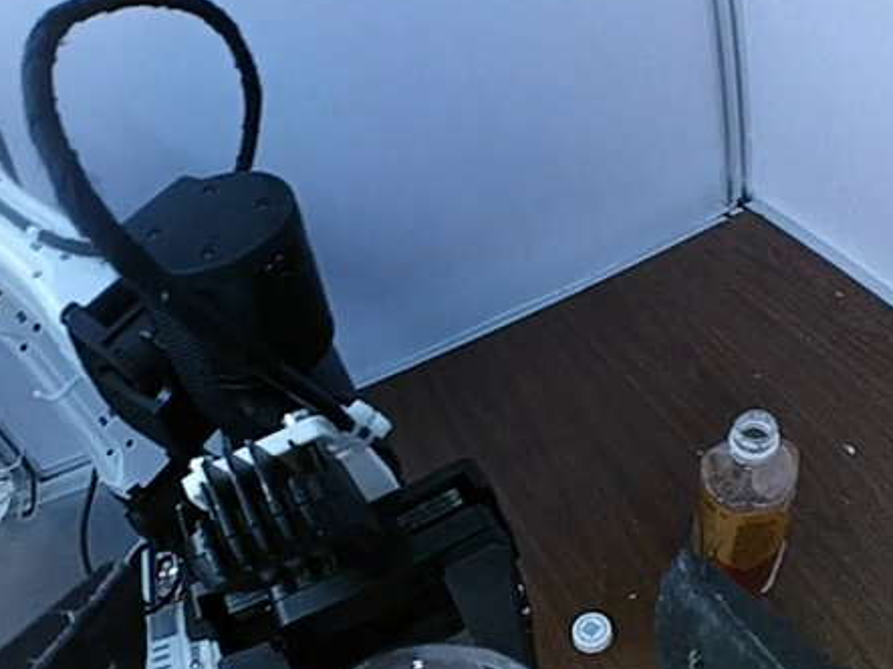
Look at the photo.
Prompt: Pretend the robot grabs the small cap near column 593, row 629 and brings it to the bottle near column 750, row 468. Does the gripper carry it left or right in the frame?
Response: right

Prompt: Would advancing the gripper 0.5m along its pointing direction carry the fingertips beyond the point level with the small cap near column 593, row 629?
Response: yes

